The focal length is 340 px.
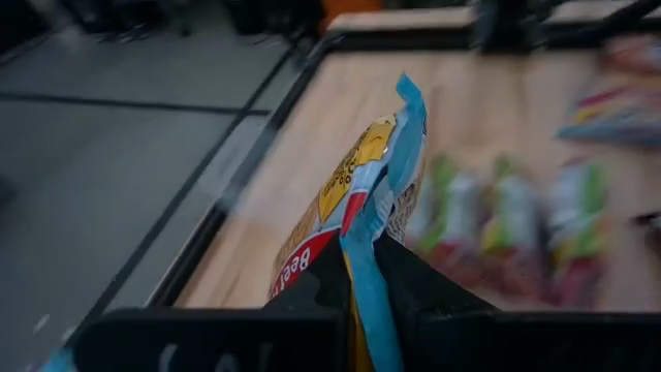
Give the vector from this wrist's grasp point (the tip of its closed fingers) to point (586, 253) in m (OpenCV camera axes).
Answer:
(0.173, 0.027, 0.130)

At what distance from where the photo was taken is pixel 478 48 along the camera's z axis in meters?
0.664

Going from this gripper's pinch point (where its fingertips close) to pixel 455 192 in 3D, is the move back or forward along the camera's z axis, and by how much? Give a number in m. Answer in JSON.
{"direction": "forward", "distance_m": 0.214}

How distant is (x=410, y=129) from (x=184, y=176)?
77.91 inches

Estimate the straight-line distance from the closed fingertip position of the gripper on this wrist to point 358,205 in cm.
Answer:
1.7

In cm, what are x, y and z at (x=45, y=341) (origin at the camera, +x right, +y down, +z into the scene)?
(-119.1, 62.8, 137.4)

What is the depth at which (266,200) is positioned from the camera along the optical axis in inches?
20.08

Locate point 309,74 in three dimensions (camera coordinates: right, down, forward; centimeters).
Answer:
(-5.1, -24.7, 71.7)

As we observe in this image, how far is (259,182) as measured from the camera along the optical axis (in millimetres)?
540

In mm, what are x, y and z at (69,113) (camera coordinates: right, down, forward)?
(-2121, -618, 2662)

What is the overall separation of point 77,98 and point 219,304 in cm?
330.8

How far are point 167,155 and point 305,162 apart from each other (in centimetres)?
180.0

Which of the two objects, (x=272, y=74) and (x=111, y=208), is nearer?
(x=111, y=208)

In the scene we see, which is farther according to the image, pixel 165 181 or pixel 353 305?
pixel 165 181

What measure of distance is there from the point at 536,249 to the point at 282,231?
307 millimetres

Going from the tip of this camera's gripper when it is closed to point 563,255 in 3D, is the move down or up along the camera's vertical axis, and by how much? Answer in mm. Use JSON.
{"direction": "down", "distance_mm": 31}

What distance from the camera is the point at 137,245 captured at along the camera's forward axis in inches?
63.70

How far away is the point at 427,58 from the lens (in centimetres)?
69.1

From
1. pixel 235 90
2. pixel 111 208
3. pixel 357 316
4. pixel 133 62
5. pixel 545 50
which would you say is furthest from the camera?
pixel 133 62

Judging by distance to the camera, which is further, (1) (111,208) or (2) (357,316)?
(1) (111,208)

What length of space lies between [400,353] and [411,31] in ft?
2.642

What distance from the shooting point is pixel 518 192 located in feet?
1.010

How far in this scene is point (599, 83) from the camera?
0.517 m

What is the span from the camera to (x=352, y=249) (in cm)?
8.7

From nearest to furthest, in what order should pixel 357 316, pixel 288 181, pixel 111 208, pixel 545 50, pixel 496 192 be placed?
1. pixel 357 316
2. pixel 496 192
3. pixel 288 181
4. pixel 545 50
5. pixel 111 208

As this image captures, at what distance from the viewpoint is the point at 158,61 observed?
3072 mm

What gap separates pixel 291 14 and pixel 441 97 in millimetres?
2572
